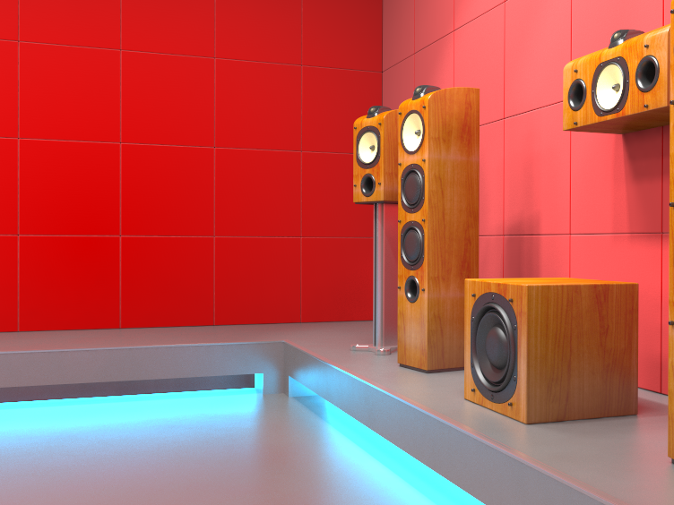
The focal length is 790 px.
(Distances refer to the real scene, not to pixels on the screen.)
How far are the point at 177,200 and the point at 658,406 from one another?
9.65 feet

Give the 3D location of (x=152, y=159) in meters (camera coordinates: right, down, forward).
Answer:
(-1.00, -0.51, 4.40)

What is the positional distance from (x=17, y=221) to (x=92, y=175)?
443 mm

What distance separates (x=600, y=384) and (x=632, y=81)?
85 centimetres

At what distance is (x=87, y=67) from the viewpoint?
4.29 meters

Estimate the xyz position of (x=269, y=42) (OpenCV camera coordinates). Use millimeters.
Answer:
(-385, -1204, 4579)

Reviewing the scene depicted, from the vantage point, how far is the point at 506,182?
3.33 m

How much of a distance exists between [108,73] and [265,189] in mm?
1040

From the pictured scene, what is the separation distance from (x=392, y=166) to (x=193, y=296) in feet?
5.42

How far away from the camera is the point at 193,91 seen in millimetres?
4456

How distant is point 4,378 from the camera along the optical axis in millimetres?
3452

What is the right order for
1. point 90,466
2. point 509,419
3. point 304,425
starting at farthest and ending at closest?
point 304,425, point 90,466, point 509,419

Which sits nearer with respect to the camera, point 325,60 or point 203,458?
point 203,458

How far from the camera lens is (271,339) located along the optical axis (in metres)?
3.85

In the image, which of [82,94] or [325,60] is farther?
[325,60]

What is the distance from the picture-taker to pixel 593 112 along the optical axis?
7.76 feet

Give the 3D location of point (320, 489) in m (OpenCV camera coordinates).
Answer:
(-0.05, 0.69, 2.32)

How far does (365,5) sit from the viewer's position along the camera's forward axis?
15.6 ft

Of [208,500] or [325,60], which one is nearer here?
[208,500]

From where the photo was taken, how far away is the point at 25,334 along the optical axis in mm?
4103

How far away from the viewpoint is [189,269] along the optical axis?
14.6 feet

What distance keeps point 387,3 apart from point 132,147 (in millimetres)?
1706

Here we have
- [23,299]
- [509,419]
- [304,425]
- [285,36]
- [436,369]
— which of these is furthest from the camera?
[285,36]
